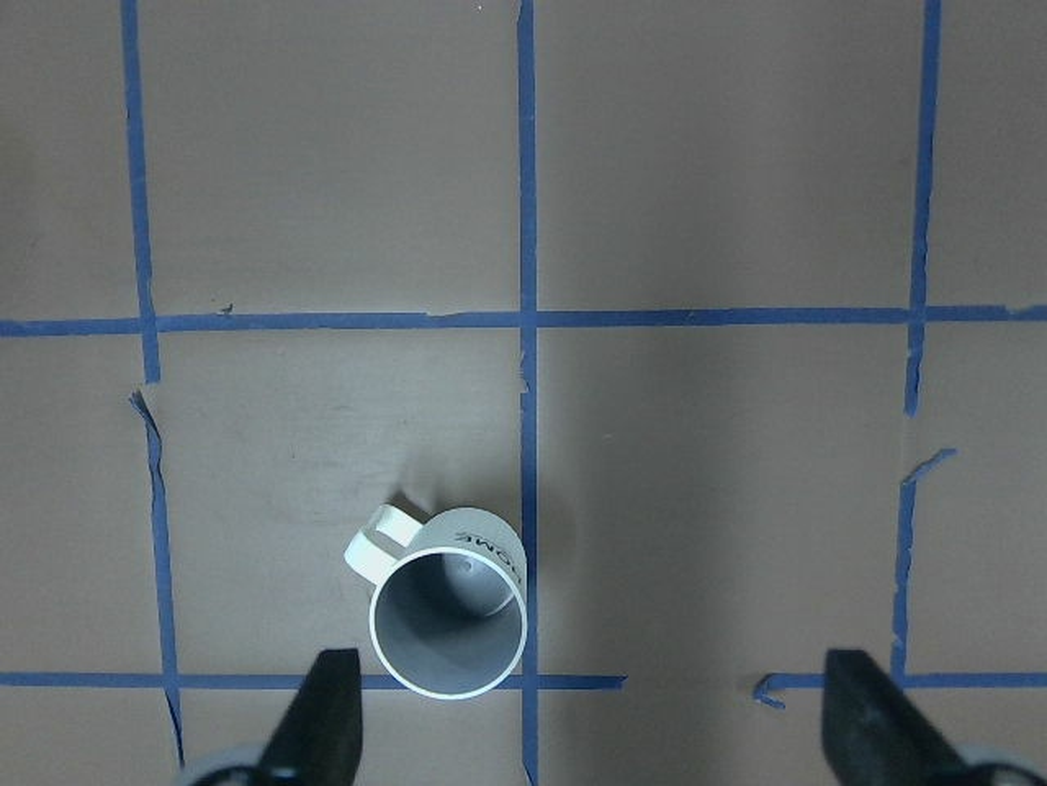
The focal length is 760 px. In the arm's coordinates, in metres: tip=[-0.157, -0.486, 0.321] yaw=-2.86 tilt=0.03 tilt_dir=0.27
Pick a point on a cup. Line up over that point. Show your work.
Cup: pixel (450, 623)
Going straight down, the gripper lands at: (561, 432)
Gap right in the picture ≈ -0.071 m
Gap up in the picture ≈ -0.119 m
Picture right, in the arm's axes = (cos(yaw), sin(yaw)) = (cos(-2.86), sin(-2.86)) = (-0.961, -0.278)
Picture up, in the arm's axes = (-sin(yaw), cos(yaw)) = (0.278, -0.961)
Move = gap right × picture right + gap up × picture up = -0.071 × (-0.961, -0.278) + (-0.119) × (0.278, -0.961) = (0.035, 0.134) m
Goal = tip + move = (-0.157, -0.486) + (0.035, 0.134) = (-0.122, -0.352) m
Length of the move = √(0.035² + 0.134²) = 0.138 m
Lined up already (within 0.02 m)? 0.138 ≥ 0.02, so no
